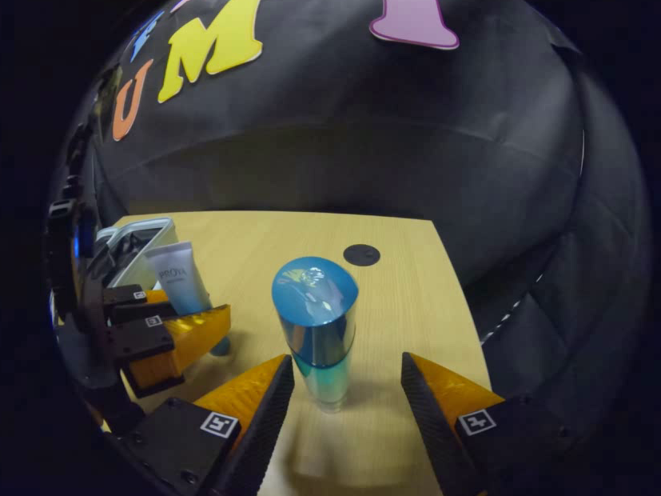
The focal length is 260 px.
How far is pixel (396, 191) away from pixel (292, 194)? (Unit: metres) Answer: 0.228 m.
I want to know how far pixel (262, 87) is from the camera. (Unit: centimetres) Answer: 41.7 cm.
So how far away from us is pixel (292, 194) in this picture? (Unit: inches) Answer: 22.7 in.
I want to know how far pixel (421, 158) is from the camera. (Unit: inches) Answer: 19.1 in.
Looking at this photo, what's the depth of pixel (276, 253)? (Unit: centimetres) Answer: 43.7 cm.
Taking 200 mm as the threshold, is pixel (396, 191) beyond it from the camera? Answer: Yep.
